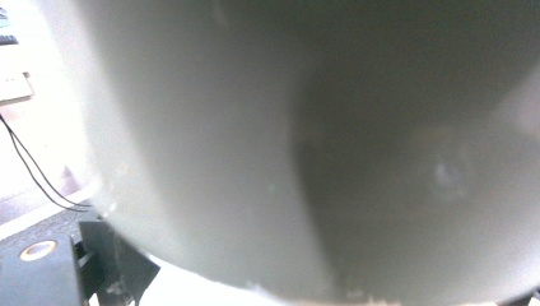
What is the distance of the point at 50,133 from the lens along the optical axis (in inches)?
52.37

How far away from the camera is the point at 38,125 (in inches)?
50.19

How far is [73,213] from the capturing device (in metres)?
1.38

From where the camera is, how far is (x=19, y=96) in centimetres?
112.8

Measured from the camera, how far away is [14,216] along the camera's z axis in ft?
4.32

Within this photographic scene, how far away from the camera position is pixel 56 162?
1425 mm

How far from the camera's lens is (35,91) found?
1.19m
